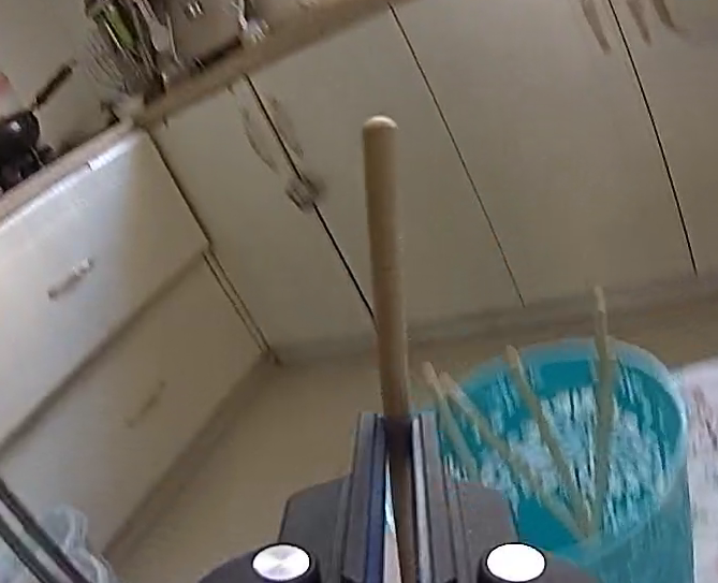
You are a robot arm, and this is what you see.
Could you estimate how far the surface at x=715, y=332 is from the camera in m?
It's 1.07 metres away.
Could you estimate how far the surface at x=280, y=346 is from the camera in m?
It's 1.74 metres away.
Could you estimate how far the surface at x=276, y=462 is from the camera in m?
It's 1.41 metres away.
